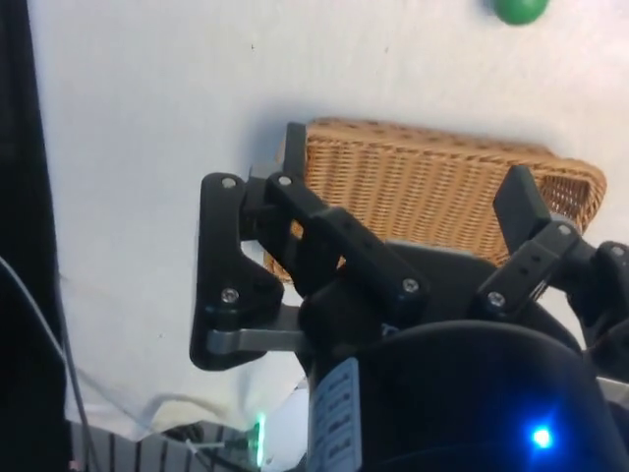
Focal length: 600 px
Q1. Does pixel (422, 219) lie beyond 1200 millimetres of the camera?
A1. No

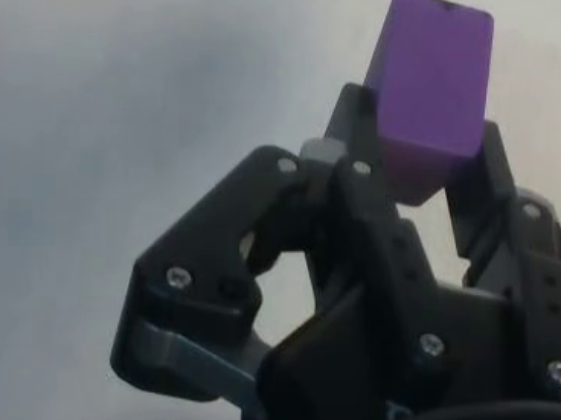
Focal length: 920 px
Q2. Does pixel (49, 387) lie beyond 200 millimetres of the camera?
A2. Yes

